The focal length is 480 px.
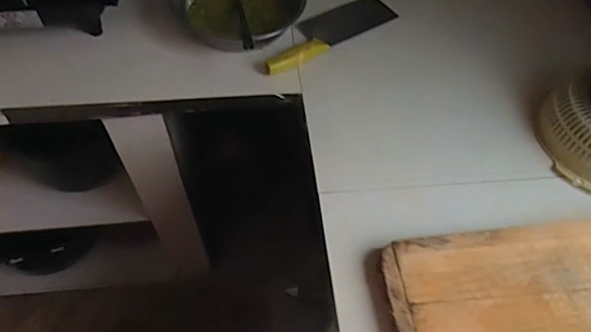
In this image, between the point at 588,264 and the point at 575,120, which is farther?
the point at 575,120

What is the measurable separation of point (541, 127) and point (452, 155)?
0.148 metres

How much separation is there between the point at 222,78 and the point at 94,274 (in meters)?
0.854

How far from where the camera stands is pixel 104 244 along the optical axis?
137.6cm

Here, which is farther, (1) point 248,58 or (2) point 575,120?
(1) point 248,58

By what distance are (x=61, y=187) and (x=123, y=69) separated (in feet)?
1.437

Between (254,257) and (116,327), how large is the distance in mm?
440

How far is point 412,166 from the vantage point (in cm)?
72.3

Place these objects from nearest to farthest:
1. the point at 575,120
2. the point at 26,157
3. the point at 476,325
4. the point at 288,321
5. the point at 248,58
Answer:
1. the point at 476,325
2. the point at 575,120
3. the point at 248,58
4. the point at 26,157
5. the point at 288,321

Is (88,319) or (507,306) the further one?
(88,319)

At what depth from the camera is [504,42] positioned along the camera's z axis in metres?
1.086

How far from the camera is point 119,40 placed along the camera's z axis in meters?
0.836

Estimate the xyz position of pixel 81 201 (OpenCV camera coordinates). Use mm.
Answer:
(-506, 84, 1127)

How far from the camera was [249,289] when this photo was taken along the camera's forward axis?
1348 millimetres

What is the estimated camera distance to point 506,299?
22.28 inches

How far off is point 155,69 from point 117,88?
0.074m

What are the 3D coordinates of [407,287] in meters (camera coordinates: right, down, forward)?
(0.136, 0.148, 0.572)

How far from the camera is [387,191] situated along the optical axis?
2.281 feet

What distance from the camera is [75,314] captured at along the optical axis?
53.25 inches

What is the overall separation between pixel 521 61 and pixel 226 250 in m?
0.889

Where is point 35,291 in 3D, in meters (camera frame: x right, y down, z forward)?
(-0.737, 0.356, 1.344)

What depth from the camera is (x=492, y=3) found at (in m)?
1.083

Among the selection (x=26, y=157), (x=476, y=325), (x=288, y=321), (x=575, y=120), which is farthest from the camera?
(x=288, y=321)
